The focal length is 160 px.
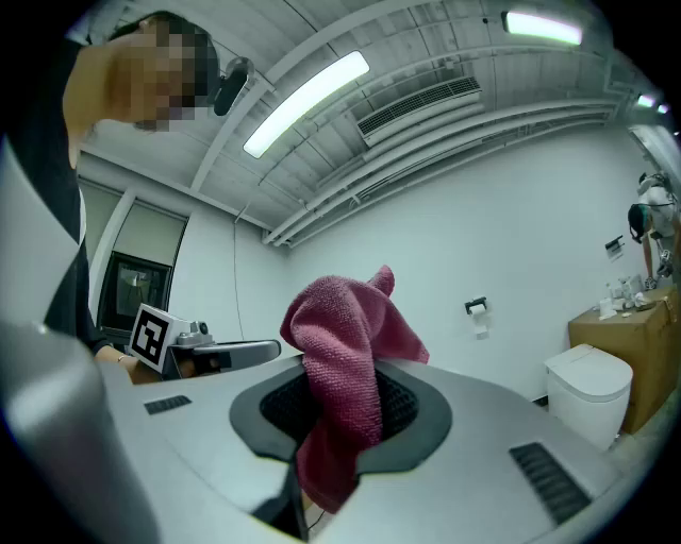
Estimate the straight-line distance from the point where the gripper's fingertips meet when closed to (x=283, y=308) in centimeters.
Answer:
234.3

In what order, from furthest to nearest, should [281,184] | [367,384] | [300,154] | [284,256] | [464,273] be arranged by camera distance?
[284,256] > [281,184] > [300,154] > [464,273] > [367,384]

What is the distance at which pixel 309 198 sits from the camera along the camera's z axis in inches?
84.37

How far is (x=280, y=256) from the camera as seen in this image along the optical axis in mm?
2512

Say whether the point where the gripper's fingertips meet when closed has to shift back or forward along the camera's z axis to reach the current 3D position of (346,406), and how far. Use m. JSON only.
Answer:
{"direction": "back", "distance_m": 0.040}

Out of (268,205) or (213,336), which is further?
(268,205)

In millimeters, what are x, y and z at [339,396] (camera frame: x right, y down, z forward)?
(-1, 61, 68)

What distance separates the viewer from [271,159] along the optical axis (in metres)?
1.501

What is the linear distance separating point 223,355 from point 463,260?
164.8 centimetres

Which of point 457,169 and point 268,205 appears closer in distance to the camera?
point 457,169

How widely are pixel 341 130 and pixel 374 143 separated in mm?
378

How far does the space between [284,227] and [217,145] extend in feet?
4.103

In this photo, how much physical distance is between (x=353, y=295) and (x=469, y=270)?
1.560m

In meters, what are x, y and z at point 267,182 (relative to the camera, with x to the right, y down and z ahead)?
(-0.943, -1.147, 1.752)

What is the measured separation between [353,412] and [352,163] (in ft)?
6.673

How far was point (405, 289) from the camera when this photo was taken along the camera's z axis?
4.907 feet

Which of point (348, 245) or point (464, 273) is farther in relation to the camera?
point (348, 245)

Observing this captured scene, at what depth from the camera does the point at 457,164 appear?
4.330ft

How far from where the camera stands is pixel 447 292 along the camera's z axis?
1274 millimetres

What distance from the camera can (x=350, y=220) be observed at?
207.7 cm

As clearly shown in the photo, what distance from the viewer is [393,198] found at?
1.783 metres

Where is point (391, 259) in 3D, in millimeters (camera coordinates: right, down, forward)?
(508, -144, 1649)

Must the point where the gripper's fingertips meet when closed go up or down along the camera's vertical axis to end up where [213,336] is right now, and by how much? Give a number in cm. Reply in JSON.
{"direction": "down", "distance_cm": 60.4}

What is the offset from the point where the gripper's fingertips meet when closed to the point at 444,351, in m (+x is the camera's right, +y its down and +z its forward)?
(0.881, 0.619, 1.066)

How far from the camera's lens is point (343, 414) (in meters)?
0.065

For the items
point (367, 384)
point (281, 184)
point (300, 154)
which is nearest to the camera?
point (367, 384)

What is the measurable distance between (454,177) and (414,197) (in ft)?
1.667
